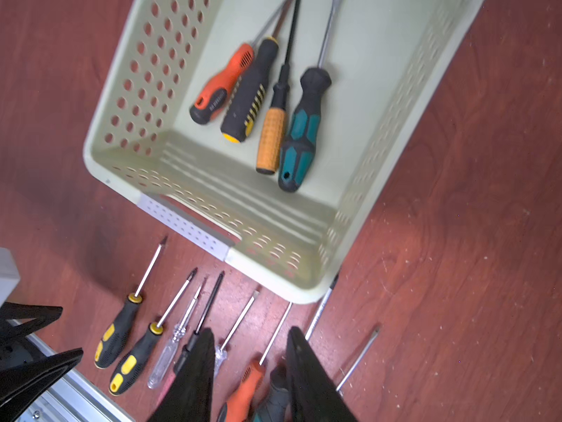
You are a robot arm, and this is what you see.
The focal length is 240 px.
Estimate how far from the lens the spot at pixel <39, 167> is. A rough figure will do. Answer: 28 cm
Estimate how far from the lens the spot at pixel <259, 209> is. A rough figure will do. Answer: 24 cm
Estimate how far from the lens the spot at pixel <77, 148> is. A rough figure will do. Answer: 27 cm
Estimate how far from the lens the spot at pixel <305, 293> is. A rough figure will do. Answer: 15 cm
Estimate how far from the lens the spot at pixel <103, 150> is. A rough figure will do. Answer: 19 cm
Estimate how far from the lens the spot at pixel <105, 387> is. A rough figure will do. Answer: 27 cm
